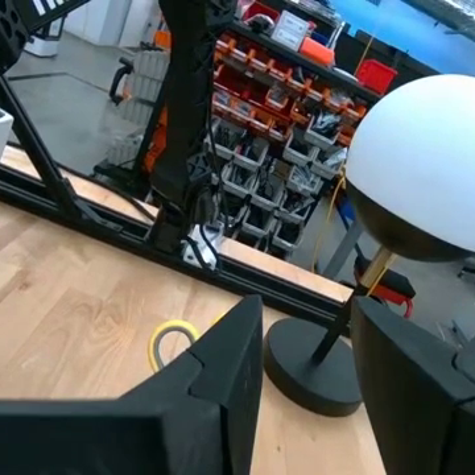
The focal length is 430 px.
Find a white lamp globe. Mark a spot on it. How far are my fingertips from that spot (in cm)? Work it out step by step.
Where the fingertips would meet: pixel (304, 312), depth ≈ 10.9 cm
White lamp globe: pixel (443, 162), depth ≈ 39.8 cm
Ahead = object depth − fingertip depth = 39.8 − 10.9 = 28.9 cm
Right of the fingertips ≈ 16.0 cm
Down from the fingertips ≈ -9.1 cm
Total distance = √(ahead² + right² + down²) = √(28.9² + 16.0² + (-9.1)²) = 34.3 cm
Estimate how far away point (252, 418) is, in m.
0.085
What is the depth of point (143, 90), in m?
2.670
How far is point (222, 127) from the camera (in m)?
2.204
